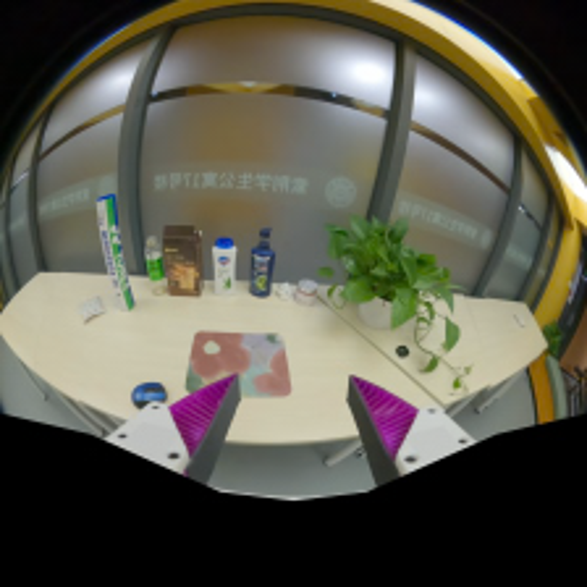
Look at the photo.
Query: For this image, determine the depth of the colourful patterned mouse mat located at [234, 352].
A) 82.2 centimetres
B) 41.9 centimetres
C) 58.7 centimetres
D) 29.9 centimetres
Result: C)
Query: Estimate the distance between the camera and the leafy potted plant located at [394, 271].
A) 117.4 centimetres
B) 62.3 centimetres
Result: B)
Query: Compared with the brown box located at [182, 258], is the small dark mouse located at [150, 397] farther from the camera?
A) Yes
B) No
Result: B)
Query: Work out which of the green tube located at [113, 237] and the white bottle located at [226, 260] is closer to the camera.
A) the white bottle
B) the green tube
Result: B)
Query: Determine whether the dark bottle located at [263, 263] or the point at [454, 341] is closer to the camera.
A) the dark bottle located at [263, 263]
B) the point at [454, 341]
Result: B)
Query: What's the z-distance of the pale curved table located at [315, 355] from the camera?
A) 62.7 centimetres
B) 43.1 centimetres
Result: A)
